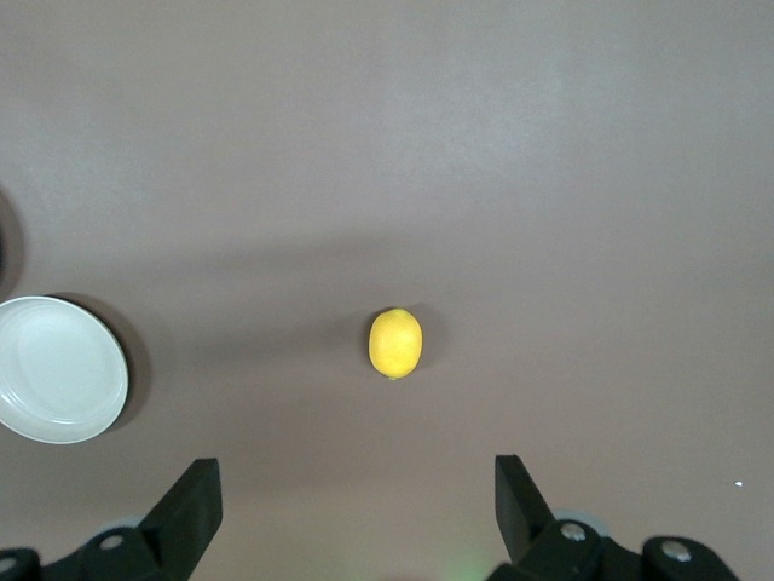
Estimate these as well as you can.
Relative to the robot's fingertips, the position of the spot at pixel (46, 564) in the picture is lower.
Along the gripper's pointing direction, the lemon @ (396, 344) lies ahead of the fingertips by 14.7 inches.
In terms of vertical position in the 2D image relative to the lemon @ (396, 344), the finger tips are further down.
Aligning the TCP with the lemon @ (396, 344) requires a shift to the right.
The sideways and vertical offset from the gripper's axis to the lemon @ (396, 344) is 0.8 inches right and 1.7 inches down.
